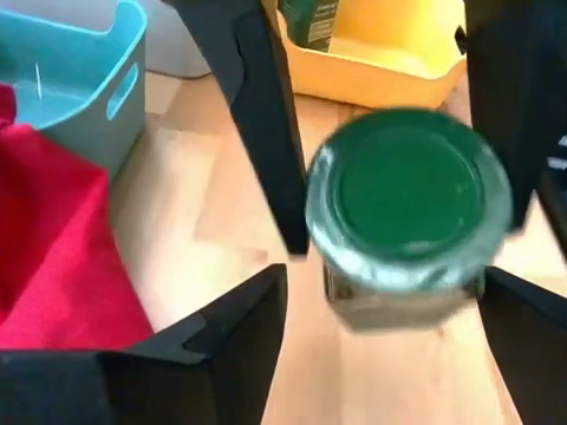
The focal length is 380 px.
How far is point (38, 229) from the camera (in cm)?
17.9
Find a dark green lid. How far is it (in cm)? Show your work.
Location: (409, 213)
Edge pixels: (308, 199), (509, 199)
Span in the image = 509 − 308 = 201 px
True span ≈ 4.2 cm
Depth = focal length × true span ÷ span in the image = 380 × 4.2 ÷ 201 = 7.9 cm
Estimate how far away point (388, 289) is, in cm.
7.7
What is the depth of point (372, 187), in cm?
8.3
